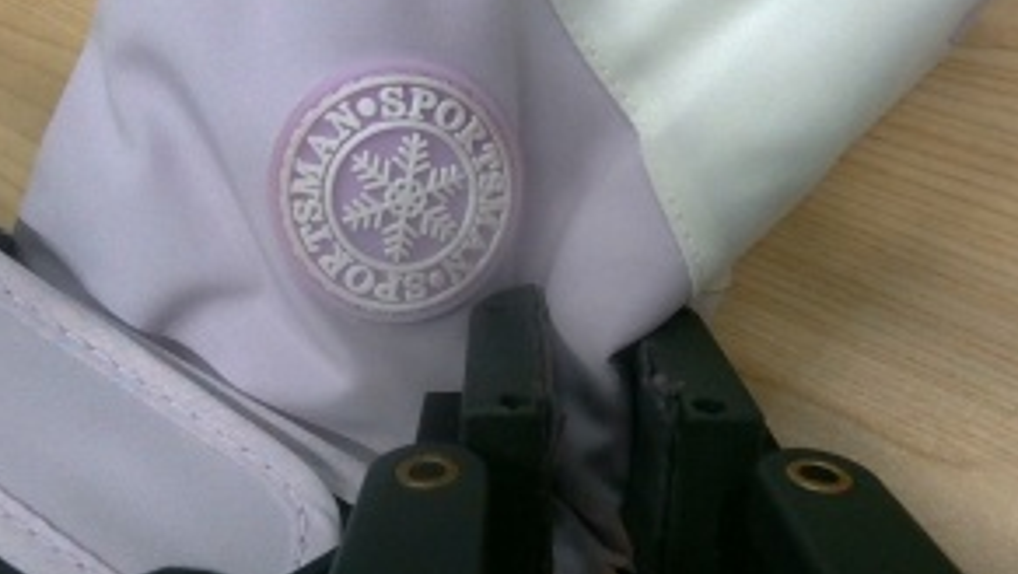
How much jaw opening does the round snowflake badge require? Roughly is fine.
It's about 3 centimeters across.

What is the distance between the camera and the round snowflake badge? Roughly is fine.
Somewhere near 9 centimeters.

